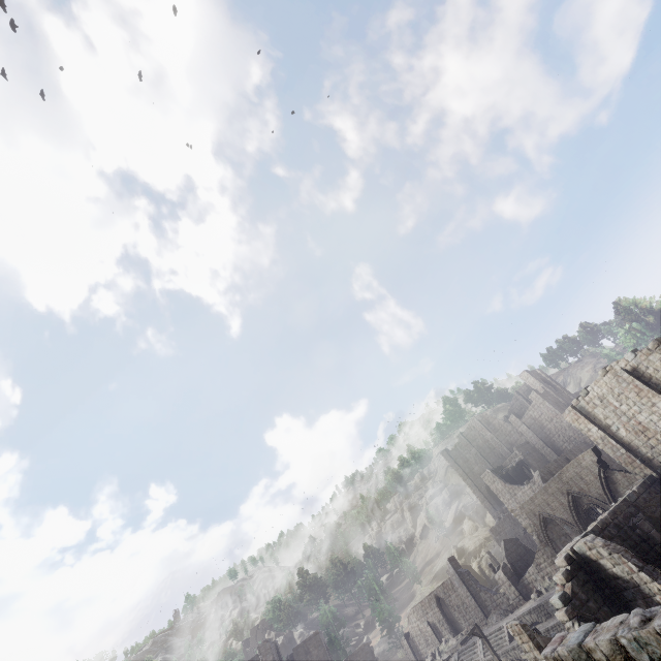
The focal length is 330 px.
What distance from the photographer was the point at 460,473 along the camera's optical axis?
190 feet

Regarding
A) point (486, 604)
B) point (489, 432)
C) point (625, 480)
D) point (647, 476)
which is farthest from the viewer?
point (489, 432)

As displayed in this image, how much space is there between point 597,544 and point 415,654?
3832 cm

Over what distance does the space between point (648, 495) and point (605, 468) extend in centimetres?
420

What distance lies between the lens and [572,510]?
27969mm

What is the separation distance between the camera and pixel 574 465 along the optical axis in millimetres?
27234

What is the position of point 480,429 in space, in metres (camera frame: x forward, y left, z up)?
(55.09, -25.05, -16.44)

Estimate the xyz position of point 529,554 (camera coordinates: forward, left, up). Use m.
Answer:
(36.59, -22.01, -24.76)

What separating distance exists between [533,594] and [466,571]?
8195 mm

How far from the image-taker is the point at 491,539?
230 feet

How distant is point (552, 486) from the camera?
29.1m

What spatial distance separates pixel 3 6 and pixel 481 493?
114m

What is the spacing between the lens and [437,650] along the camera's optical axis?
37.4 m

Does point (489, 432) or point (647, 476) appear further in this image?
point (489, 432)

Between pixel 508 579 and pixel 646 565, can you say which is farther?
pixel 508 579

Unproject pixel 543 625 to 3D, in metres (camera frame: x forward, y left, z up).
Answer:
(26.45, -17.07, -23.60)

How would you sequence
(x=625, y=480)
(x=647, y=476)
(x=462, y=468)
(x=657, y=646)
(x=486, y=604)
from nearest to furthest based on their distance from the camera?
(x=657, y=646) → (x=647, y=476) → (x=625, y=480) → (x=486, y=604) → (x=462, y=468)

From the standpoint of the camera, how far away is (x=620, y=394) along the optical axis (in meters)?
23.2

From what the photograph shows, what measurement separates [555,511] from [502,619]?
12765 mm

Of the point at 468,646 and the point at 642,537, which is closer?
the point at 642,537

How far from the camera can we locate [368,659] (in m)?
46.2

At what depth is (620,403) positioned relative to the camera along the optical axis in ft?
76.6

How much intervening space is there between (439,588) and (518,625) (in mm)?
28717
